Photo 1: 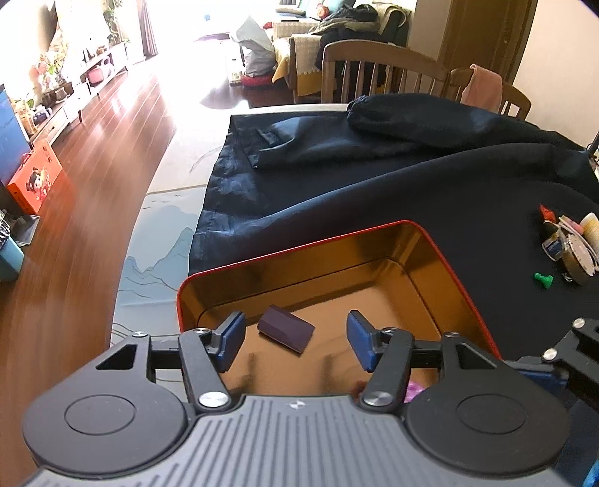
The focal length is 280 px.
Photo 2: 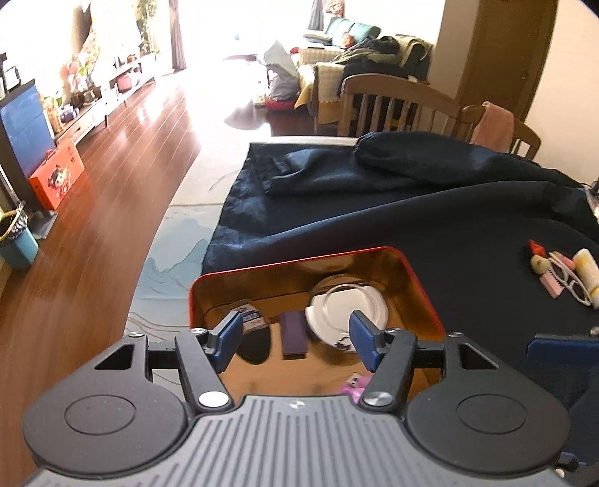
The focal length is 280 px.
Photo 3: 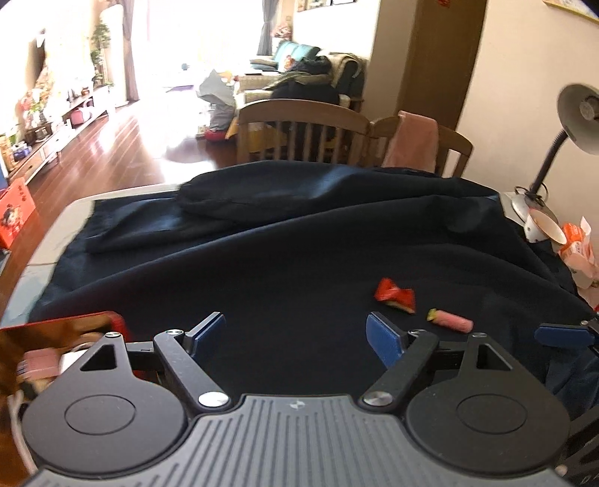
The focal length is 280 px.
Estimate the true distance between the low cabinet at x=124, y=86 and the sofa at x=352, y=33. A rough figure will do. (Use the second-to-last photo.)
As the crow flies, the low cabinet at x=124, y=86 to the sofa at x=352, y=33 is 101 in.
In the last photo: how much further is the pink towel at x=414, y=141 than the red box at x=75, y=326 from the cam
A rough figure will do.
How much farther the pink towel at x=414, y=141 is than the red box at x=75, y=326 from the camera: 25 in.
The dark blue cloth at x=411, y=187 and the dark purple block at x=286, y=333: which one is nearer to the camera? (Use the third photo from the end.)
Between the dark purple block at x=286, y=333 and the dark blue cloth at x=411, y=187, the nearer to the camera turns out to be the dark purple block.
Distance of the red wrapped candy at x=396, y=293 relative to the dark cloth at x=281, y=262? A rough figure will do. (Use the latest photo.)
The vector from the dark cloth at x=281, y=262 to the red wrapped candy at x=396, y=293 has a length of 5 in.
